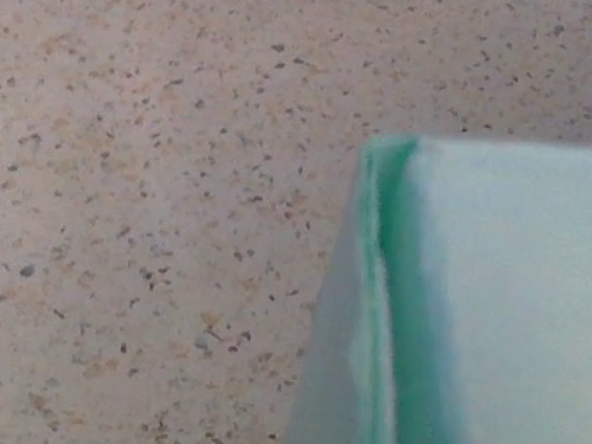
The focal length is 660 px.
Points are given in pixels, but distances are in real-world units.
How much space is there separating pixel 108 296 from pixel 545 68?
16.9cm

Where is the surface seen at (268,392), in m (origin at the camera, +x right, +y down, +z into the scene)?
(-0.006, 0.038, 0.142)

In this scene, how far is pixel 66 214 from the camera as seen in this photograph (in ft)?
0.553

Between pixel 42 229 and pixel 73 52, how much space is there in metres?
0.069

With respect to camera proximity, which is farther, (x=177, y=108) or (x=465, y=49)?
(x=465, y=49)

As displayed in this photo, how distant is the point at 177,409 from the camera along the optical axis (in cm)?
13.8

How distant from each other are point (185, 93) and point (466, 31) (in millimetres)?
107

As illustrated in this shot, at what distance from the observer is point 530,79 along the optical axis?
22.6 centimetres

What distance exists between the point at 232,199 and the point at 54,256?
0.154 feet

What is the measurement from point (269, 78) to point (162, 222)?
2.62 inches

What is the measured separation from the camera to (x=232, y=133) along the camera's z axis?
19.3 centimetres

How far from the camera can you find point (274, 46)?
0.221 meters

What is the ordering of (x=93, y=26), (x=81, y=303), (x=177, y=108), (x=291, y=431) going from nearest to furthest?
1. (x=291, y=431)
2. (x=81, y=303)
3. (x=177, y=108)
4. (x=93, y=26)

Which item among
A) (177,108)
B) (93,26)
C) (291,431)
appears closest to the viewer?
(291,431)

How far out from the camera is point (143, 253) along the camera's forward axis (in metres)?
0.163

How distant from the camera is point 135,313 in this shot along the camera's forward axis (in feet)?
0.499

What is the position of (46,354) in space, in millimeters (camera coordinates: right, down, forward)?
(-54, 29, 144)

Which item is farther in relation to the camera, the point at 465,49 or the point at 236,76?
the point at 465,49

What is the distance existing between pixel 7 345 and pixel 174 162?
0.215 feet

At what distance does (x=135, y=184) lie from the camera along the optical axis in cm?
17.7

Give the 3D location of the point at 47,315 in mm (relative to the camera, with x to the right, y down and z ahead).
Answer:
(-56, 21, 150)

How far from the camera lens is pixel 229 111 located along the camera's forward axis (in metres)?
0.199
